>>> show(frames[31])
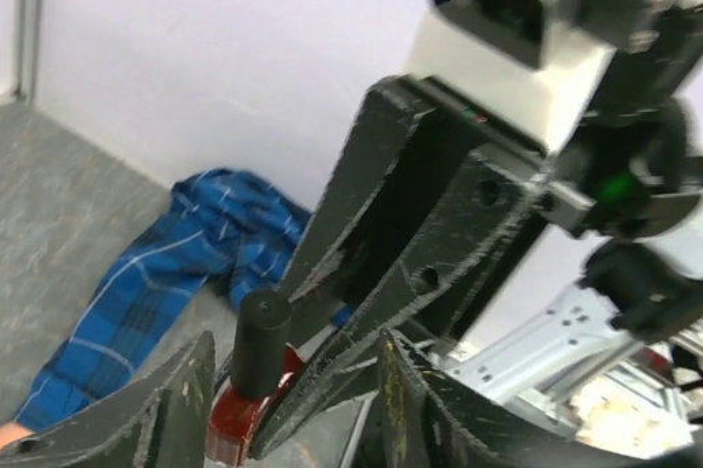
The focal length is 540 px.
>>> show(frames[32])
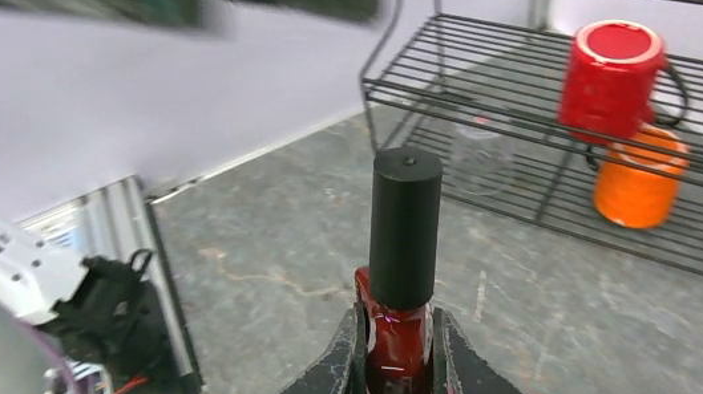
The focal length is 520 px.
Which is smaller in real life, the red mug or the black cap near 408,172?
the black cap
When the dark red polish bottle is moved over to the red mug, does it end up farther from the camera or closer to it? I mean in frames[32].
farther
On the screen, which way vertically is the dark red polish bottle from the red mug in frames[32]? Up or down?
down
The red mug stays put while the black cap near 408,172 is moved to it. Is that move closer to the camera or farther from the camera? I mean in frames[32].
farther
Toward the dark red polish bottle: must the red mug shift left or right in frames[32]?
left
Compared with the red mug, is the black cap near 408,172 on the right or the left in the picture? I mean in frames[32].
left
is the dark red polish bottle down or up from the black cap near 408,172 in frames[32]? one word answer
down
